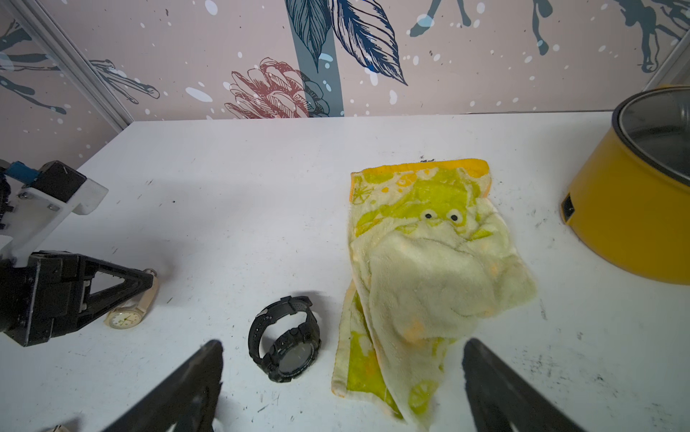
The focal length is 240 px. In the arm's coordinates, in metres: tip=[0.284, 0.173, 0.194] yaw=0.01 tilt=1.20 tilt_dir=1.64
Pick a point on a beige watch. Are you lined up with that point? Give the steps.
Beige watch: at (123, 317)
Spot straight below the gripper: (373, 406)
Error right in the image ≈ -0.298 m
Error up in the image ≈ 0.081 m
Image right, in the arm's axes = (cos(yaw), sin(yaw)) = (cos(0.01), sin(0.01)) = (1.000, 0.010)
Image up, in the arm's axes = (-sin(yaw), cos(yaw)) = (-0.010, 1.000)
Move = error right · image right + error up · image up = -0.298 · (1.000, 0.010) + 0.081 · (-0.010, 1.000) = (-0.299, 0.078) m
Goal = tip + move = (0.284, 0.173) + (-0.299, 0.078) = (-0.015, 0.251) m
Distance to move = √((-0.299)² + 0.078²) = 0.309 m
Lined up (within 0.02 m)? 0.309 ≥ 0.02, so no
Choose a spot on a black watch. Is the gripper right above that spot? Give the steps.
Black watch: at (291, 356)
Spot straight below the gripper: (373, 406)
Error right in the image ≈ -0.073 m
Error up in the image ≈ 0.033 m
Image right, in the arm's axes = (cos(yaw), sin(yaw)) = (cos(0.01), sin(0.01)) = (1.000, 0.010)
Image up, in the arm's axes = (-sin(yaw), cos(yaw)) = (-0.010, 1.000)
Move = error right · image right + error up · image up = -0.073 · (1.000, 0.010) + 0.033 · (-0.010, 1.000) = (-0.073, 0.032) m
Goal = tip + move = (0.284, 0.173) + (-0.073, 0.032) = (0.211, 0.205) m
Distance to move = √((-0.073)² + 0.032²) = 0.080 m
Lined up (within 0.02 m)? 0.080 ≥ 0.02, so no
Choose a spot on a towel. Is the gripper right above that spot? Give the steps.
Towel: at (439, 270)
Spot straight below the gripper: (373, 406)
Error right in the image ≈ 0.088 m
Error up in the image ≈ 0.118 m
Image right, in the arm's axes = (cos(yaw), sin(yaw)) = (cos(0.01), sin(0.01)) = (1.000, 0.010)
Image up, in the arm's axes = (-sin(yaw), cos(yaw)) = (-0.010, 1.000)
Move = error right · image right + error up · image up = 0.088 · (1.000, 0.010) + 0.118 · (-0.010, 1.000) = (0.087, 0.119) m
Goal = tip + move = (0.284, 0.173) + (0.087, 0.119) = (0.371, 0.292) m
Distance to move = √(0.087² + 0.119²) = 0.147 m
Lined up (within 0.02 m)? 0.147 ≥ 0.02, so no
